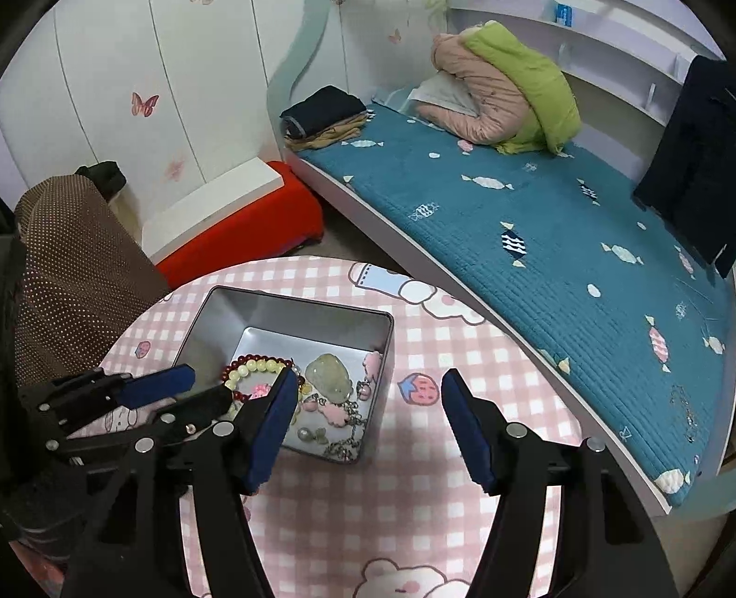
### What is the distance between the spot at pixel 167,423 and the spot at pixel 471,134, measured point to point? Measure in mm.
1203 millimetres

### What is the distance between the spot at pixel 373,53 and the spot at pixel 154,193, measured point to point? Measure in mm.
1219 millimetres

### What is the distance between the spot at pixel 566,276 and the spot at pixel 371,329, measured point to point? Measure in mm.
625 millimetres

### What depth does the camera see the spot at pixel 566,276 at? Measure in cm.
58.6 centimetres

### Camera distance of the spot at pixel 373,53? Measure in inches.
41.3 inches

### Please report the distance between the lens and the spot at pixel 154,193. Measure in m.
0.931 metres

